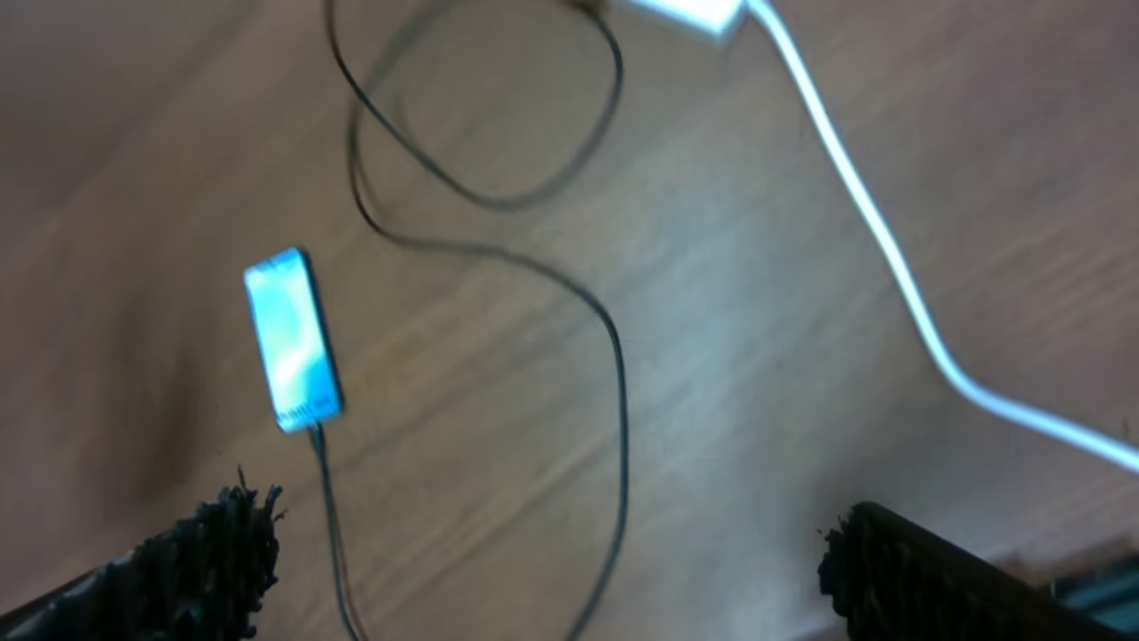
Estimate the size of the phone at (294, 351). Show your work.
Physical span ≈ 16.1 cm
Opposite edges: (271, 258), (313, 424)
Span in pixels = √((313 - 271)² + (424 - 258)²) = 171 px
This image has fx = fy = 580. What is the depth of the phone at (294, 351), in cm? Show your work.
Depth = focal length · physical span / span in pixels = 580 · 16.1 / 171 = 54.6 cm
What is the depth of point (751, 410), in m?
0.400
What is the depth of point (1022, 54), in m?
0.355
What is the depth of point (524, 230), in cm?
46.4
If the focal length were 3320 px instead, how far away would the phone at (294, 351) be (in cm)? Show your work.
Depth = focal length · physical span / span in pixels = 3320 · 16.1 / 171 = 312.6 cm
